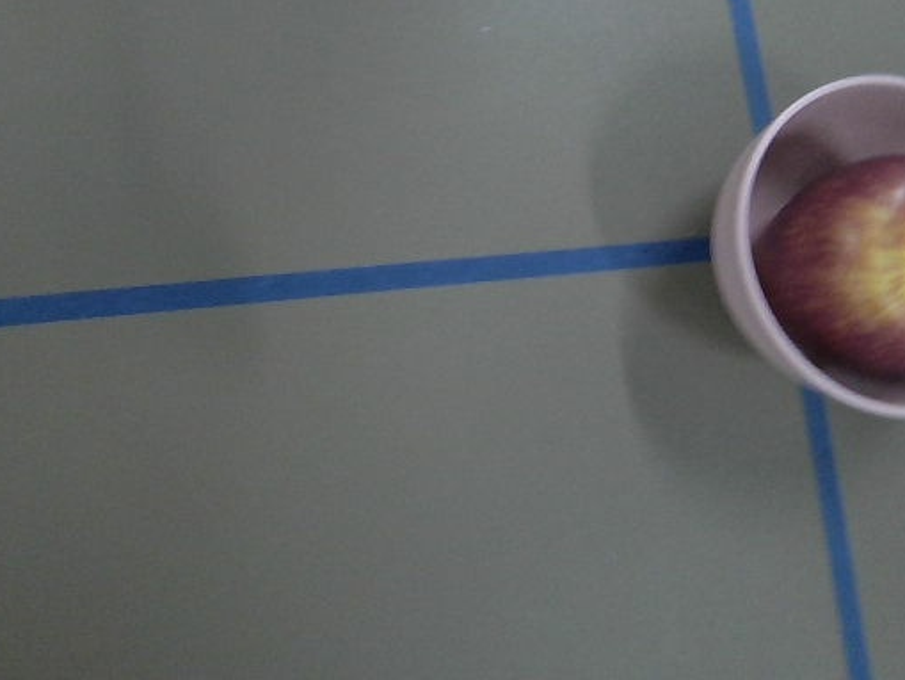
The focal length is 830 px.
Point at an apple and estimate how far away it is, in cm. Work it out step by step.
Position in the image: (879, 262)
Endpoints: (877, 157), (877, 376)
Size in pixels = 376 - 157 = 219 px
Physical size ~ 7.6 cm
Distance = focal length * physical size / size in pixels = 830 * 7.6 / 219 = 28.8 cm
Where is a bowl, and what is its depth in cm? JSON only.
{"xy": [857, 118], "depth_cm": 30.0}
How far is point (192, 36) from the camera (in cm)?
30.7
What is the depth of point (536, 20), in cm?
32.8
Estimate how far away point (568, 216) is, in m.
0.32
